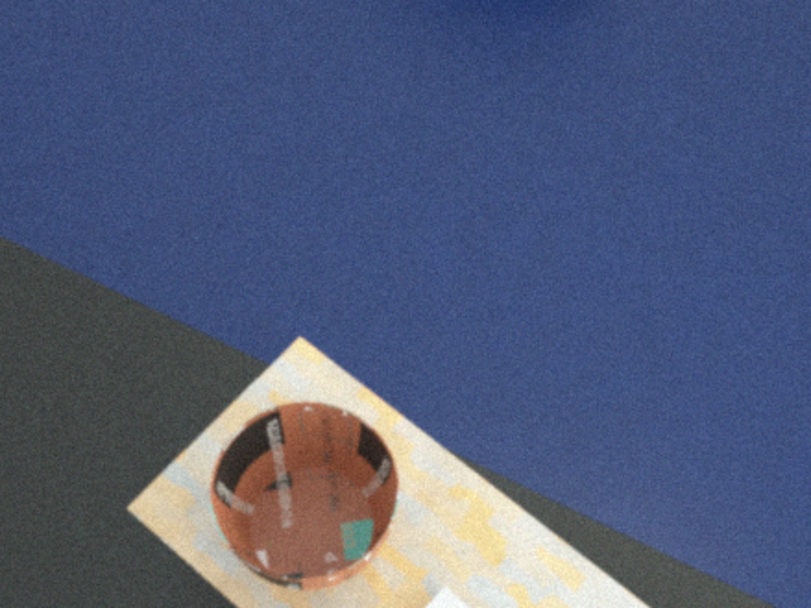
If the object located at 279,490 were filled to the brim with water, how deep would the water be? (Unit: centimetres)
12.5
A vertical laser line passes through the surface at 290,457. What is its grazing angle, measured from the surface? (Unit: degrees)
20
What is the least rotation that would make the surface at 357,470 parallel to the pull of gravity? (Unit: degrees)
20
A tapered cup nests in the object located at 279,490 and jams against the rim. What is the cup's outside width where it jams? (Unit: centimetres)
19.5
